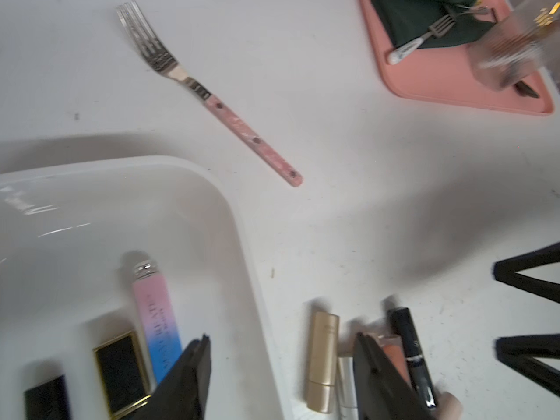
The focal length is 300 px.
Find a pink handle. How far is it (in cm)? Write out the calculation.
Location: (222, 112)
Opposite edges: (207, 98), (300, 183)
Size in the image = sqrt((300 - 207)^2 + (183 - 98)^2) = 126 px
Actual size: about 11.5 cm
Distance = focal length * actual size / size in the image = 300 * 11.5 / 126 = 27.4 cm
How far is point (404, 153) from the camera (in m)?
0.36
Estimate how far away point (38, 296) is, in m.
0.19
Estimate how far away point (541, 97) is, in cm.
53.7
